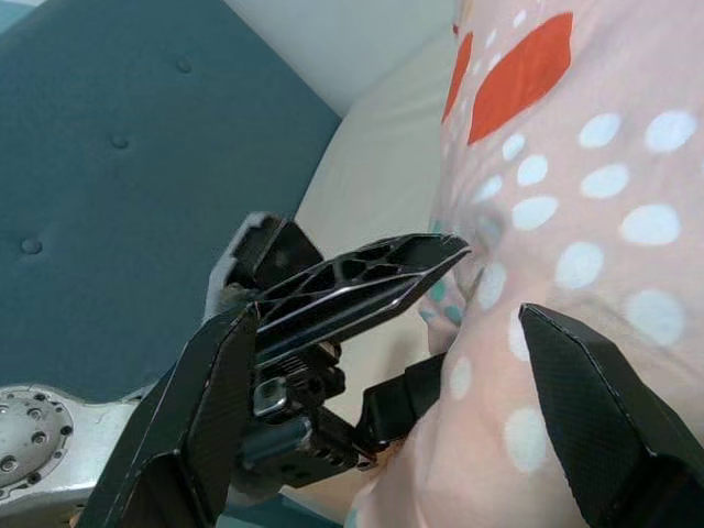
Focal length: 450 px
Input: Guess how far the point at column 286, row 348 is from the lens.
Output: approx. 137 mm
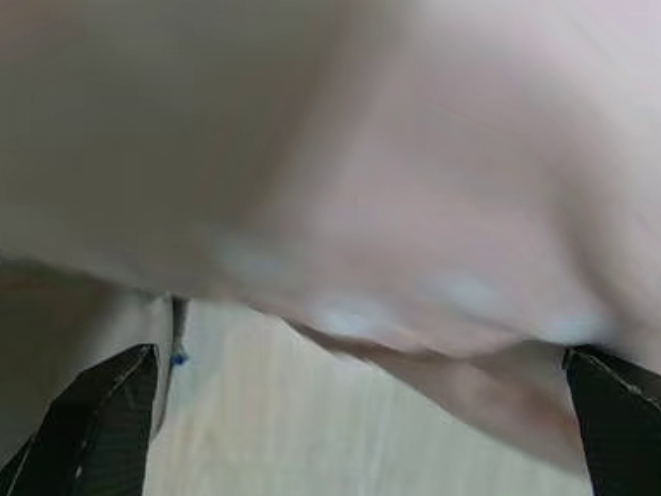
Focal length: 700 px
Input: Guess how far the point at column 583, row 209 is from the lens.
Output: approx. 87 mm
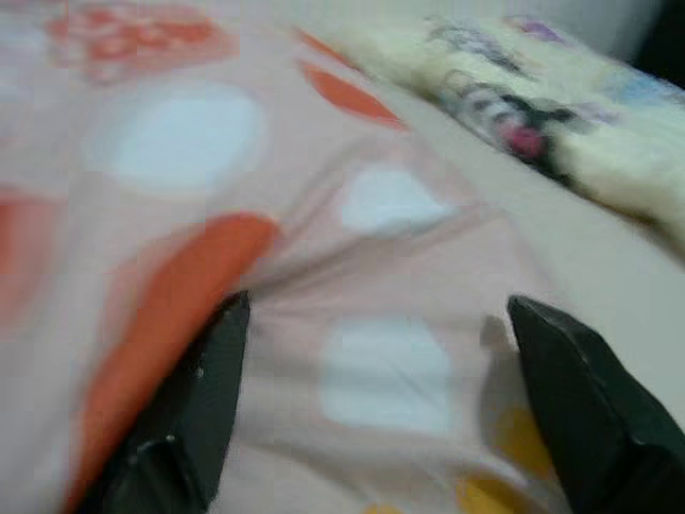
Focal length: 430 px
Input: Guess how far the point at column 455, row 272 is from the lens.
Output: approx. 124 mm
